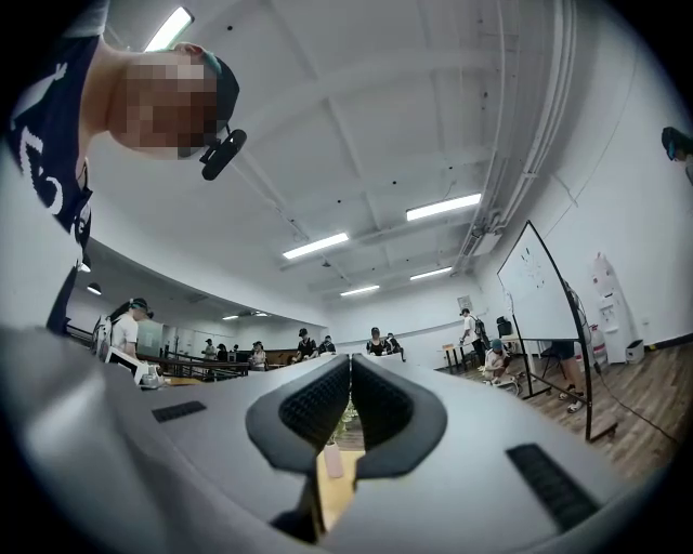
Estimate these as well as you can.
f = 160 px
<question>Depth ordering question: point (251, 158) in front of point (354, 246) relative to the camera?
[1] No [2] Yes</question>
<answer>2</answer>
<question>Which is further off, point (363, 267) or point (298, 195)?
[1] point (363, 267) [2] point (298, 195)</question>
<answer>1</answer>
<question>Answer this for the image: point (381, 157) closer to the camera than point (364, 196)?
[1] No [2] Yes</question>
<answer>2</answer>
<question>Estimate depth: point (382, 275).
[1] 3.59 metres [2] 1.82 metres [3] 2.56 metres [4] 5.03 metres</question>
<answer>4</answer>
